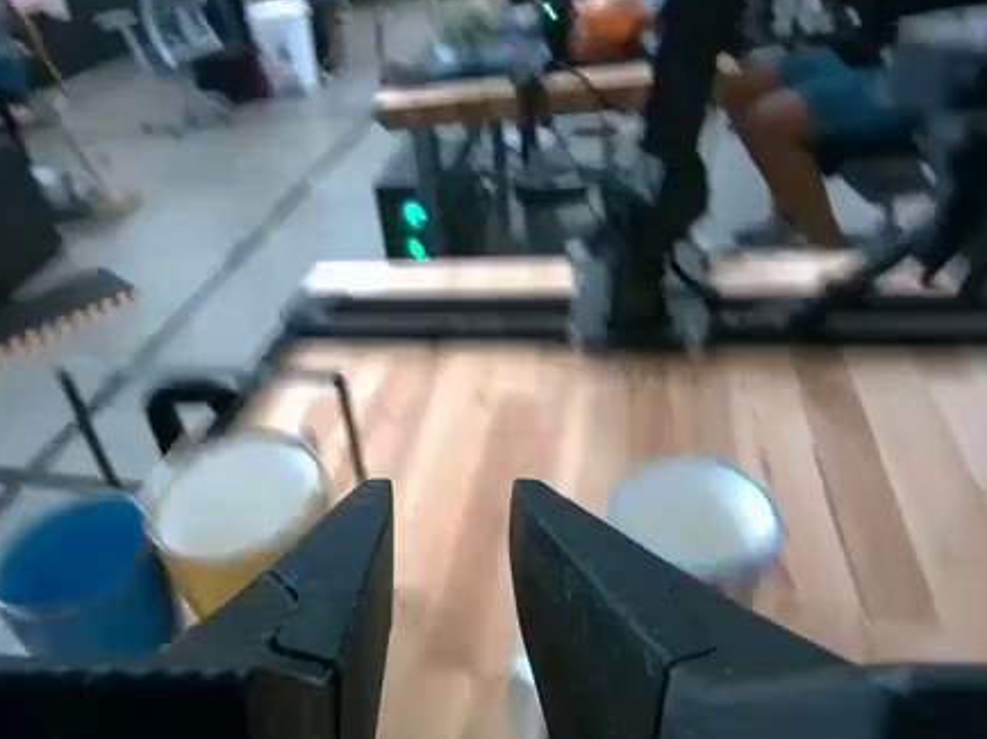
Operator: Would you say the blue mug seen at (48, 587) is less than 180 millimetres from the gripper's fingertips? (Y/N)
Robot: N
